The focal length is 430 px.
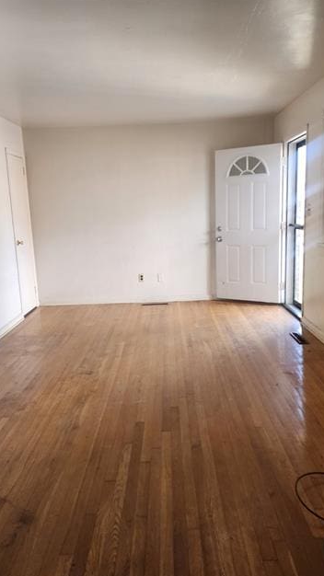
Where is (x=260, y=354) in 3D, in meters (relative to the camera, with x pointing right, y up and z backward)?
(0.89, -0.60, -3.90)

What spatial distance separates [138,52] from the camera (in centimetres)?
303

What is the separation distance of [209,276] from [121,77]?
3211 millimetres

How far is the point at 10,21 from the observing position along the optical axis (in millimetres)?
2438

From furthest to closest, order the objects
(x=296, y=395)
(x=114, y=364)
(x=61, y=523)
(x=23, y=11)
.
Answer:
1. (x=114, y=364)
2. (x=296, y=395)
3. (x=23, y=11)
4. (x=61, y=523)

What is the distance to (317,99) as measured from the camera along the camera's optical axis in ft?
13.6

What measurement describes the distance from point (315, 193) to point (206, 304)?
2210 mm

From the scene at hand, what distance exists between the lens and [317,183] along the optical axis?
4261mm

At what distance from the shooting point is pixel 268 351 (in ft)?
13.1

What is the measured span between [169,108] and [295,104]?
1.37 metres

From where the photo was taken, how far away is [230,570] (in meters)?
1.62

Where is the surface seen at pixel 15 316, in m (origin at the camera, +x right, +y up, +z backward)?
(-1.80, -0.36, -5.23)

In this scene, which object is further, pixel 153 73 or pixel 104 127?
pixel 104 127

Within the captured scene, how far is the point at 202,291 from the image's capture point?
6.23 metres

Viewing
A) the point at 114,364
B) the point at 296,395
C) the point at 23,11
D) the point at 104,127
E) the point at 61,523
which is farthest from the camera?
the point at 104,127

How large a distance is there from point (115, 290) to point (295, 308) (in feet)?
8.17

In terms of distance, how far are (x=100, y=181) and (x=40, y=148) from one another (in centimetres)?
93

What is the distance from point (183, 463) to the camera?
231 cm

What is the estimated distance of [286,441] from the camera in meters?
2.49

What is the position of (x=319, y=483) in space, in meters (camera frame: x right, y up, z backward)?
(0.77, -0.96, -2.11)

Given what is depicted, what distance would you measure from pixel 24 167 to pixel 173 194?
6.73 ft

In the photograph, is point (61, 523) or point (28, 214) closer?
point (61, 523)
